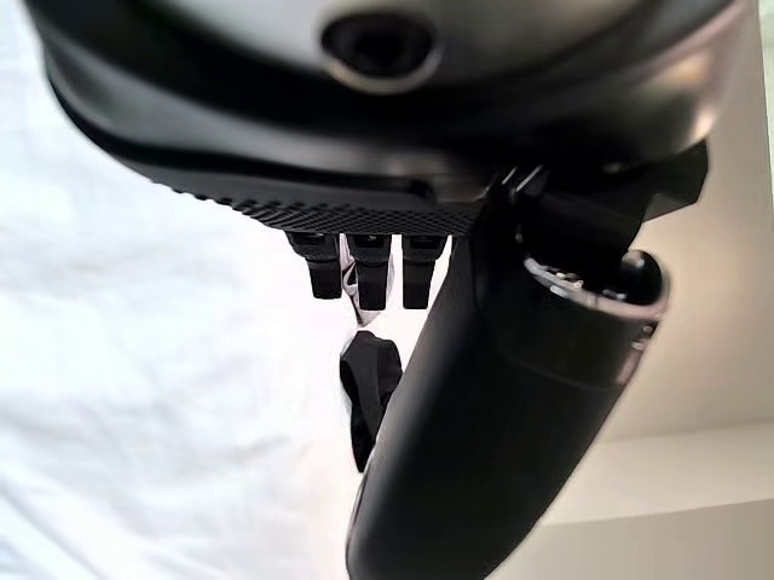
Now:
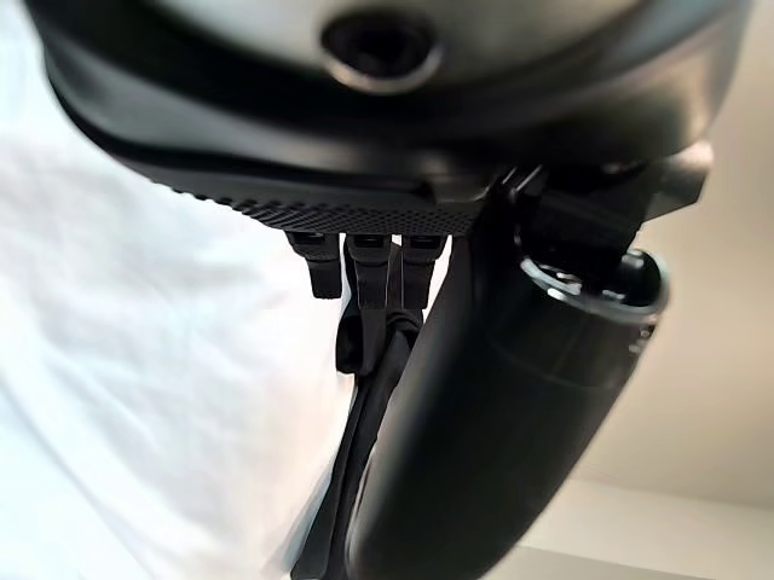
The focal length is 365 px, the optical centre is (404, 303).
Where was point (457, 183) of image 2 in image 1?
on the gripper
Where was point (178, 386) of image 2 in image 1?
[256, 513]
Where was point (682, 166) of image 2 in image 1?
on the gripper
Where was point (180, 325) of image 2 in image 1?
[248, 468]
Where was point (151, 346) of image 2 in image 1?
[229, 490]
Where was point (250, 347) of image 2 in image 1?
[304, 468]
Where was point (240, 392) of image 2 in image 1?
[303, 503]
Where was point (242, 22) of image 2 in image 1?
on the gripper
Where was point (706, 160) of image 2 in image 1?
on the gripper
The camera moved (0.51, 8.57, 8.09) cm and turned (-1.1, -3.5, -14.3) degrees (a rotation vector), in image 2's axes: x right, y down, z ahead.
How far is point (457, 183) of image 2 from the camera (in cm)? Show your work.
Same point in image 1: it moves with the camera, so can't triangulate
Estimated depth ~ 6.1 cm
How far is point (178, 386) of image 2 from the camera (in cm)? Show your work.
Same point in image 1: (256, 513)
Lens distortion: small
Corrected for the turn = (256, 513) rotated by (1.1, 3.5, 14.3) degrees = (238, 460)
Disparity in y = 460 - 386 = 74 px
Pixels from centre = 460 - 303 = 157 px
Depth = (focal length * move down - pixels from centre * move ahead) / disparity = (365 * 8.57 - 157 * 8.09) / 74 = (3128.05 - 1270.13) / 74 = 1857.92 / 74 = 25.1 cm
